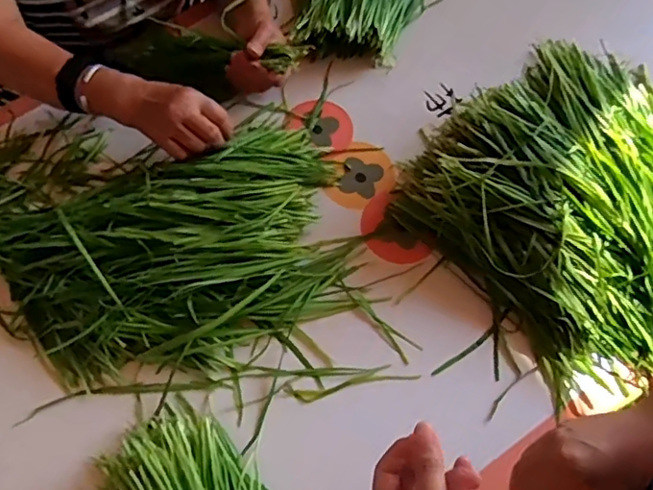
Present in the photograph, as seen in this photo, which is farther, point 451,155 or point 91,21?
point 91,21

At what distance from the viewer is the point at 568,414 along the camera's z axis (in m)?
0.591

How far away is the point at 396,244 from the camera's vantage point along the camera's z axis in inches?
27.17

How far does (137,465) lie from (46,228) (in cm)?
31.4

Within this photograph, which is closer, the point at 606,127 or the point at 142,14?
the point at 606,127

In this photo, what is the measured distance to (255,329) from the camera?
0.650 metres

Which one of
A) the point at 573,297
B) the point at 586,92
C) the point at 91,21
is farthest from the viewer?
the point at 91,21

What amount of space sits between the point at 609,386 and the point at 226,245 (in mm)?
456

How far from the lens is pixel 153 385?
0.635 metres

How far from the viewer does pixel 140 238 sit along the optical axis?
65.0 centimetres

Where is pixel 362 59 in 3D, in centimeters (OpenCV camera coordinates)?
(5.3, -27.0, 82.5)

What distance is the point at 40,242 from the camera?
2.176 ft

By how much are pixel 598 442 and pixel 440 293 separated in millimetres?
273

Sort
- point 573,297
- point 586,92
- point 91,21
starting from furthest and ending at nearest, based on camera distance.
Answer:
point 91,21 > point 586,92 > point 573,297

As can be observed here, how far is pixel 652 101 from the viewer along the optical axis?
729 mm

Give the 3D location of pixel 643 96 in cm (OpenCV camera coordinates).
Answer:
(41.3, -19.2, 72.7)

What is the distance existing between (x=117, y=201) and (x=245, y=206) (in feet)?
0.507

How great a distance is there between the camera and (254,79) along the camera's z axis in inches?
29.36

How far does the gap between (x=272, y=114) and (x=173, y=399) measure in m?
0.406

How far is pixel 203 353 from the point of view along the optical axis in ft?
2.100

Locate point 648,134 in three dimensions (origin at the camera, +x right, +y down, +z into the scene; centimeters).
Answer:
(39.6, -13.4, 68.4)

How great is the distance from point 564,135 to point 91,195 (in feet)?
1.860

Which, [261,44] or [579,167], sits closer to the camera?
[579,167]
